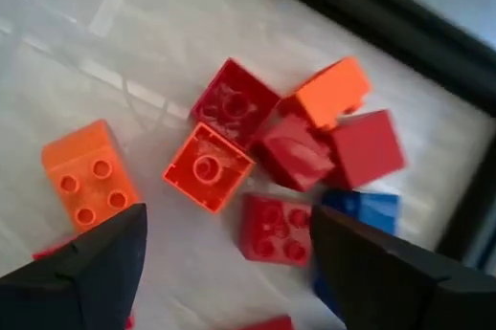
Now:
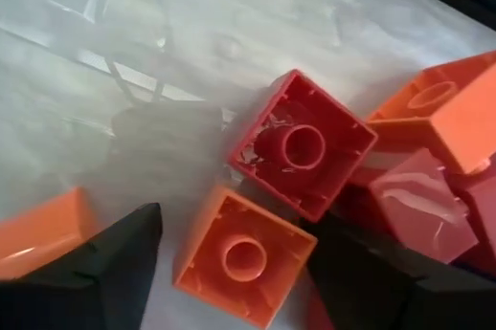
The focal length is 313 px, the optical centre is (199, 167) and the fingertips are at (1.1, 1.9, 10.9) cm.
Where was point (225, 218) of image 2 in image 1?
[198, 141]
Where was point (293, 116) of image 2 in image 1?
[231, 87]
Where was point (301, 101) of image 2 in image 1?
[236, 78]
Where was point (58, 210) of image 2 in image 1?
[95, 131]
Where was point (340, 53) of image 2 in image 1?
[270, 53]
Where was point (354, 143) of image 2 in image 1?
[265, 105]
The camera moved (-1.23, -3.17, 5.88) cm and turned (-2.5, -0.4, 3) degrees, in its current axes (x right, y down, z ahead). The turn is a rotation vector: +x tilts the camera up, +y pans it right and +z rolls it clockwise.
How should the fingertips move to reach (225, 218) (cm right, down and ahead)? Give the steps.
Same point in image 1: (198, 141)
Lens distortion: small
Without the rotation = (198, 141) rotated by (2.5, 0.4, -3) degrees = (198, 127)
Disparity in y = 127 - 218 = -91 px
Pixels from centre = 127 - 167 = -40 px
Depth = (focal length · move down - pixels from centre · move ahead) / disparity = (313 · (-3.17) - (-40) · 5.88) / (-91) = (-992.21 - (-235.2)) / (-91) = -757.01 / (-91) = 8.3 cm
Right of the camera = (x - centre x) · depth / focal length = (225 - 199) · 8.3 / 313 = 0.7 cm
Down from the camera = (y - centre y) · depth / focal length = (218 - 167) · 8.3 / 313 = 1.4 cm
From the fingertips = (right, down, depth) - fingertips = (0.7, 1.4, 8.3) - (1.1, 1.9, 10.9) = (-0.4, -0.5, -2.6) cm
Would closing now pinch that exact spot? maybe
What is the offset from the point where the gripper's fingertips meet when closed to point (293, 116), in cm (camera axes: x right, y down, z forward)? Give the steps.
Same point in image 1: (231, 87)
Lens distortion: small
Without the rotation = (231, 87) rotated by (2.5, 0.4, -3) degrees = (229, 71)
Disparity in x = 229 - 293 = -64 px
Pixels from centre = 229 - 199 = 30 px
Depth = (focal length · move right - pixels from centre · move ahead) / disparity = (313 · (-1.23) - 30 · 5.88) / (-64) = (-384.99 - 176.4) / (-64) = -561.39 / (-64) = 8.8 cm
Right of the camera = (x - centre x) · depth / focal length = (293 - 199) · 8.8 / 313 = 2.6 cm
Down from the camera = (y - centre y) · depth / focal length = (116 - 167) · 8.8 / 313 = -1.4 cm
From the fingertips = (right, down, depth) - fingertips = (2.6, -1.4, 8.8) - (1.1, 1.9, 10.9) = (1.5, -3.3, -2.1) cm
Would closing now pinch that exact spot? no
